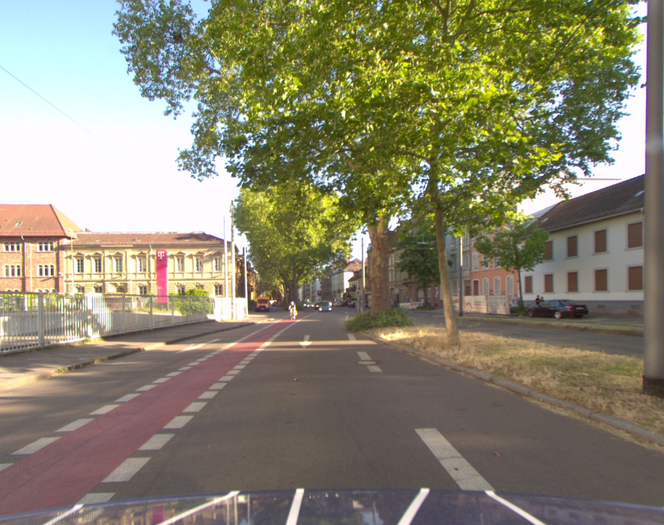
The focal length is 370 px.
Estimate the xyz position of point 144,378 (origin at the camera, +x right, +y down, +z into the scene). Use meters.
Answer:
(-4.48, 2.73, 8.13)

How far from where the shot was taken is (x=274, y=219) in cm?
2295

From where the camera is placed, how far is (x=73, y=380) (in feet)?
26.3

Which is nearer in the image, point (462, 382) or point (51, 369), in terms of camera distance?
point (462, 382)

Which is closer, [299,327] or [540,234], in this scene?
[299,327]

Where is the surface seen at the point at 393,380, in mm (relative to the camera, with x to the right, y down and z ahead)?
(1213, 2413, 7406)

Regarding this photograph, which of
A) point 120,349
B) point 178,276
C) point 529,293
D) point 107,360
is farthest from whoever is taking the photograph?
point 178,276

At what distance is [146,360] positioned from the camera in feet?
35.6

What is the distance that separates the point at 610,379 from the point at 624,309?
3004 centimetres

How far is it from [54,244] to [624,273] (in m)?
66.0

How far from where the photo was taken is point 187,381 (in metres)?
7.59

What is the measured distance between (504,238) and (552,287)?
260 inches

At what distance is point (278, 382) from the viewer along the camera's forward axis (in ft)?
23.8

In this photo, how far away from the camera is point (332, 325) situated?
23897 mm

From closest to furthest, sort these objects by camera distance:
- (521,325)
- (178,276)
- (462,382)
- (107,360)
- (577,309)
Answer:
(462,382) → (107,360) → (521,325) → (577,309) → (178,276)

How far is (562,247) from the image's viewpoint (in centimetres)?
3701

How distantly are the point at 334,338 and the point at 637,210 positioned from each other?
26.7 meters

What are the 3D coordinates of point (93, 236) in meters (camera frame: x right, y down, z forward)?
(-36.88, -3.90, 54.37)

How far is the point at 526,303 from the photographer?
41.4m

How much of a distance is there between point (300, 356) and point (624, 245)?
31273mm

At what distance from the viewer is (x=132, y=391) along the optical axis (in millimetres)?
6784

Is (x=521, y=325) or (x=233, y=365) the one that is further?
(x=521, y=325)

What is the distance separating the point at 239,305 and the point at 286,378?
87.1ft
